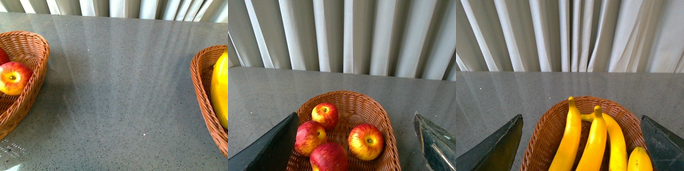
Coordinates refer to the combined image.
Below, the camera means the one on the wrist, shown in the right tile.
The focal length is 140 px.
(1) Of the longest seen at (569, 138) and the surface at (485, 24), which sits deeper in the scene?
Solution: the surface at (485, 24)
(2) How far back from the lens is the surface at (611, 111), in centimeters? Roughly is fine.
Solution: about 37 cm
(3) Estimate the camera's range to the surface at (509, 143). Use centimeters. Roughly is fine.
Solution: about 8 cm
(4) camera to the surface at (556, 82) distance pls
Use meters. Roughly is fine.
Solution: about 0.60 m
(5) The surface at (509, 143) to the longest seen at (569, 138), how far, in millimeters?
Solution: about 207 mm
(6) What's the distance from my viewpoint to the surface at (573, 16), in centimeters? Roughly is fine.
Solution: about 53 cm
